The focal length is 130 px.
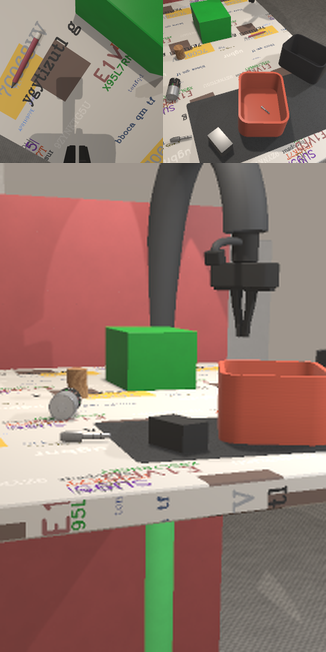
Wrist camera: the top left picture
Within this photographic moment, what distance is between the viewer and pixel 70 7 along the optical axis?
181mm

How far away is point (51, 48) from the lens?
191mm

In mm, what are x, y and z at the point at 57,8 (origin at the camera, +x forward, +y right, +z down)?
(181, -34, -102)

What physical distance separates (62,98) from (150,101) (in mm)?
141

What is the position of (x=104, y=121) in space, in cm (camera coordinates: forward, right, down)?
(21.8, 3.8, 6.6)

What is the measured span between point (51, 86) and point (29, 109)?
53 millimetres

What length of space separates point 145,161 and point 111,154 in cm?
6.2

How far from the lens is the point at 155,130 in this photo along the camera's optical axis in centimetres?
22.5

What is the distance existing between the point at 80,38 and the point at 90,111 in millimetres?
115

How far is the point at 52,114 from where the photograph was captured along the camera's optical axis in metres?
0.212

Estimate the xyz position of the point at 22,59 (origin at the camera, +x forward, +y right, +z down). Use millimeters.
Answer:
(193, -89, -34)

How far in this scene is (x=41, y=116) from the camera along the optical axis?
0.213 meters

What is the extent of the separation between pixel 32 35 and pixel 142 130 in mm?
232

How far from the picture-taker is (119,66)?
20.1 centimetres

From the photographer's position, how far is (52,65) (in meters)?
0.196

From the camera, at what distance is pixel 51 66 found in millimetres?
196

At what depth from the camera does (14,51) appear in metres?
0.190
